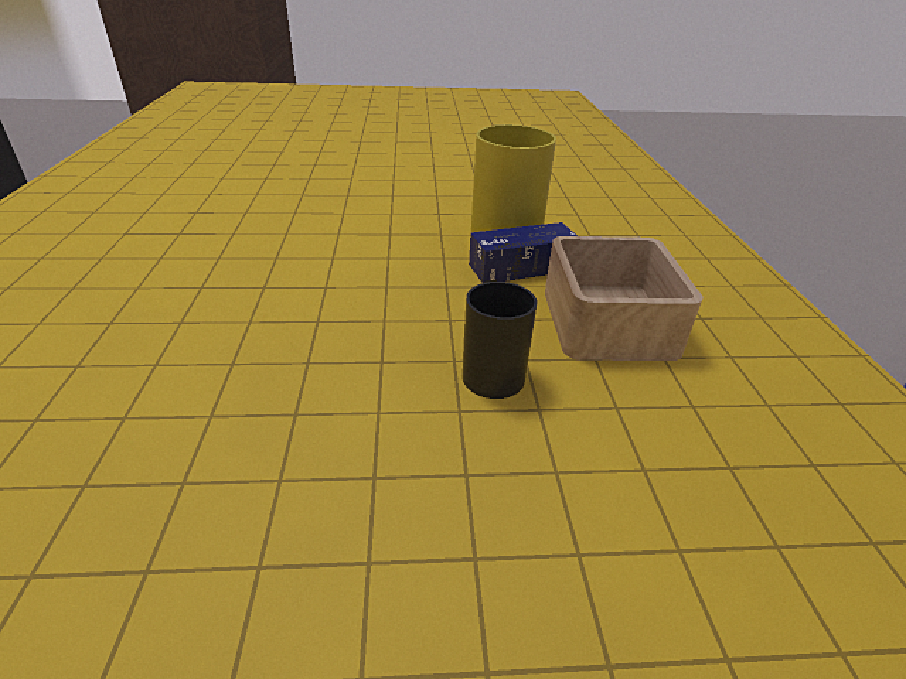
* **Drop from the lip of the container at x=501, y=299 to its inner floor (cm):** 4.9 centimetres
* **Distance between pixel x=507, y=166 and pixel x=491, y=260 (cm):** 7.0 centimetres
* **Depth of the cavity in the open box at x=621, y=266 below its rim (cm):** 3.5 centimetres
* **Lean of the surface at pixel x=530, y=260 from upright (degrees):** 0°
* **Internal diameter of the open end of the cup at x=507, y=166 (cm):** 5.4 centimetres
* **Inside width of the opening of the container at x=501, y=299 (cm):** 3.2 centimetres
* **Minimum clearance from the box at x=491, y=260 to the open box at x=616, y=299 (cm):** 1.7 centimetres
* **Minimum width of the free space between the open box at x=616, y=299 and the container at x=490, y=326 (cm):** 3.2 centimetres
